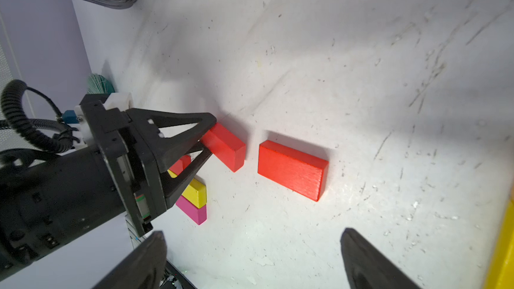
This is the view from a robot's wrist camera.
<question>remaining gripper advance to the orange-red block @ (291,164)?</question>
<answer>Approx. 2.7in.</answer>
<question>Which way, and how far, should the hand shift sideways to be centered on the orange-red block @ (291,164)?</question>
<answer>1.2in to the right.</answer>
